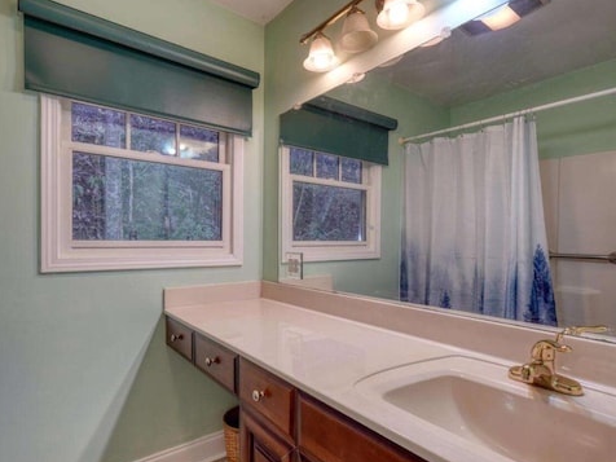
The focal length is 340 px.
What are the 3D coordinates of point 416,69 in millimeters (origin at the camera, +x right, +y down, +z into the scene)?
(410, -612, 1336)

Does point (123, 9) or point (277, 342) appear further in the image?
point (123, 9)

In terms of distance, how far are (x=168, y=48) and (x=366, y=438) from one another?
1.73 meters

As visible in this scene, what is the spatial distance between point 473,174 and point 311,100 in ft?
2.91

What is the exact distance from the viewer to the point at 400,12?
1.27 meters

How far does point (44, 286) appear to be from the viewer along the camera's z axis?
4.48 ft

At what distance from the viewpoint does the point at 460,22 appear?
3.78 feet

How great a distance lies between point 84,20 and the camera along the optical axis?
1.40m

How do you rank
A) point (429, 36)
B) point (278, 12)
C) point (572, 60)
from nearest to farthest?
point (572, 60) < point (429, 36) < point (278, 12)

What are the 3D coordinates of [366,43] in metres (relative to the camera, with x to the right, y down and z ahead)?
(0.24, -0.76, 1.43)

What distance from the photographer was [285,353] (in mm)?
995

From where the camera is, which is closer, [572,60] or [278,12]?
[572,60]

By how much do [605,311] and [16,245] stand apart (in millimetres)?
1950

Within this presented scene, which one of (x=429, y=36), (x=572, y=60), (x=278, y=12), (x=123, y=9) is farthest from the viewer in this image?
(x=278, y=12)

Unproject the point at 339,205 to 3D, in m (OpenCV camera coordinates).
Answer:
(0.16, -0.12, 1.72)

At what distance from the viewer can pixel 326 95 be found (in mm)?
1674

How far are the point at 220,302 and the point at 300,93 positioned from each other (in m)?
1.15

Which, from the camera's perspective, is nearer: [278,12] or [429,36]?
[429,36]

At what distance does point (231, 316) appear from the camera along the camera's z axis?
149 centimetres

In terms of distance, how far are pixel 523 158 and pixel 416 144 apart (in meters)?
0.39

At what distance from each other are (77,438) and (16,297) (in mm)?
657

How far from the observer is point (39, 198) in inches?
53.5

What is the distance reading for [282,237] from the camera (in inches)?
72.4
